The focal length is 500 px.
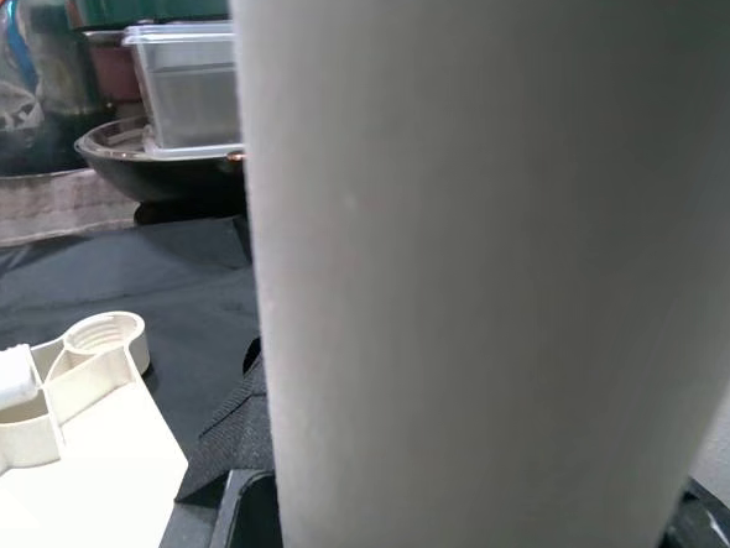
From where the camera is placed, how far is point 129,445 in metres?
0.245

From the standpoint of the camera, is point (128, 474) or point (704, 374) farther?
point (128, 474)

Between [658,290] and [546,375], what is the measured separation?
1.3 cm

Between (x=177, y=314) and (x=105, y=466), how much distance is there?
0.445 ft

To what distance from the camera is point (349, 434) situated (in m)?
0.056

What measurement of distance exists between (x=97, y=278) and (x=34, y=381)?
0.154 meters

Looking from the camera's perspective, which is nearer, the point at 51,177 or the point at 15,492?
the point at 15,492

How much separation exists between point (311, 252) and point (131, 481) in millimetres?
225

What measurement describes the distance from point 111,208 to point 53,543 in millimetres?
394

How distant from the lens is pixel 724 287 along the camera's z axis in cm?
4.7

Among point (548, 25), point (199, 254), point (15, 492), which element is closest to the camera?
point (548, 25)

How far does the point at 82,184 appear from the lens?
1.823ft

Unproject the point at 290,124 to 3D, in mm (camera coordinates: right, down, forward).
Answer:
(-7, -14, 46)

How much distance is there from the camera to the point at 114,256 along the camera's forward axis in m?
0.427

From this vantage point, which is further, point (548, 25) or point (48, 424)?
point (48, 424)

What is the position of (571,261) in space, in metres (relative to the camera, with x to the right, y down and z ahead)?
(0.018, -0.001, 0.045)

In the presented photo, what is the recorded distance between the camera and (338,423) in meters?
0.056

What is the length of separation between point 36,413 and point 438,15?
0.937ft

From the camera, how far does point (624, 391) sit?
51 mm

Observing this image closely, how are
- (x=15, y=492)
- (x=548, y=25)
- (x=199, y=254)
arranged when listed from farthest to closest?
(x=199, y=254) > (x=15, y=492) > (x=548, y=25)

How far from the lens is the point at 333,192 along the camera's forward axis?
0.047m

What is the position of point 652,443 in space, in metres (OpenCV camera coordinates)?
(0.032, 0.019, 0.055)

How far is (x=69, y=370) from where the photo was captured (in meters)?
0.274
